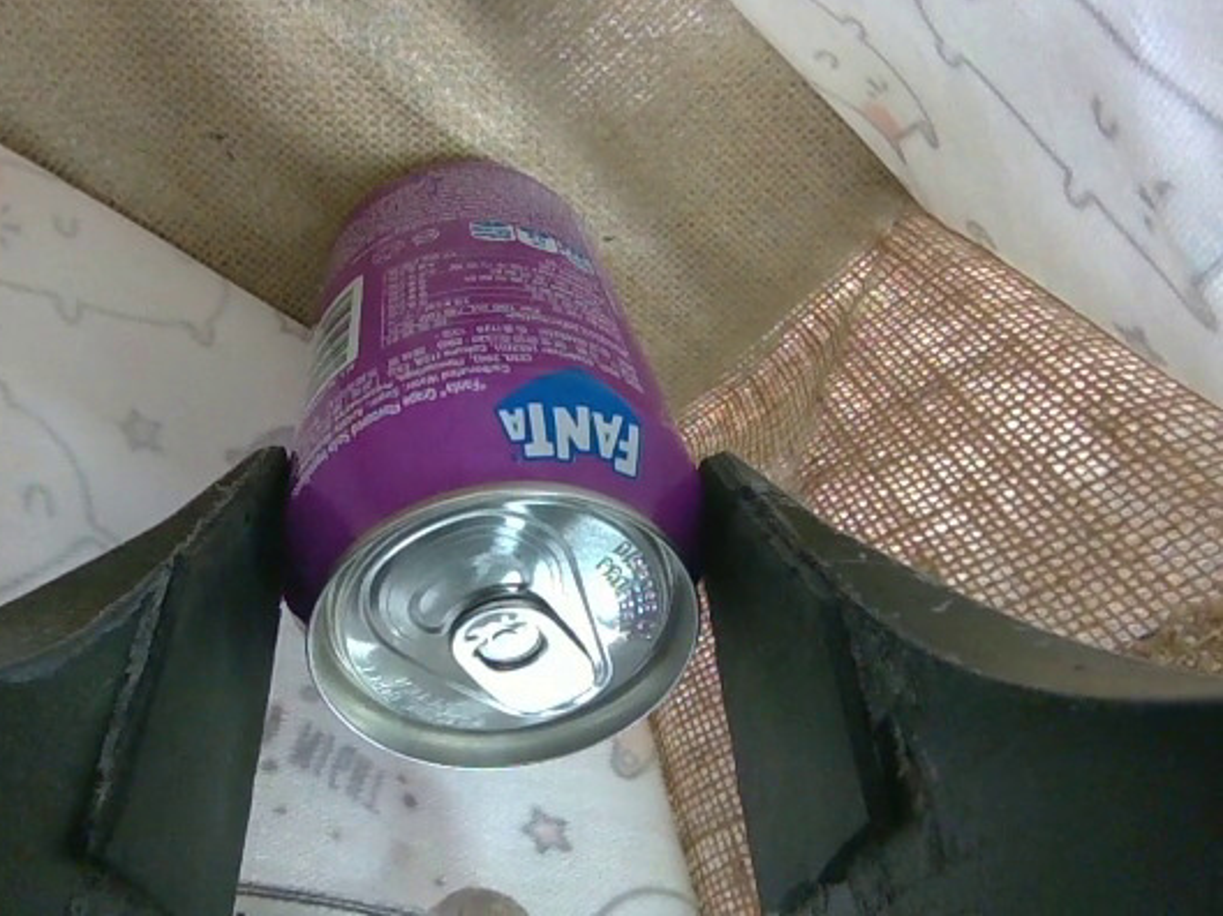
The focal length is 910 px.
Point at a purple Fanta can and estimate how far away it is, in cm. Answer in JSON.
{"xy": [495, 500], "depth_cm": 11.3}
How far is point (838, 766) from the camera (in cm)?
8.7
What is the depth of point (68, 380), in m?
0.156
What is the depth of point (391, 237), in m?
0.167
